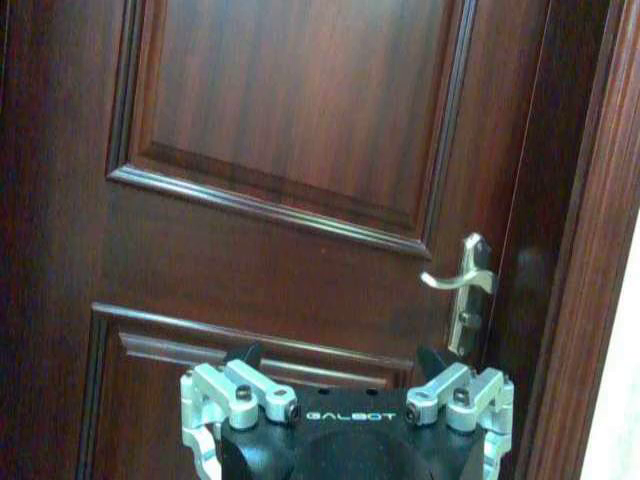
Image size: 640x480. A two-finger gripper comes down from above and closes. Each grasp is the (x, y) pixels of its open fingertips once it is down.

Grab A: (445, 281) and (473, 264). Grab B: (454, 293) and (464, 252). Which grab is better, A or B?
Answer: B

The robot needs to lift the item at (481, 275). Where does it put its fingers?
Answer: [[447, 292], [451, 261]]

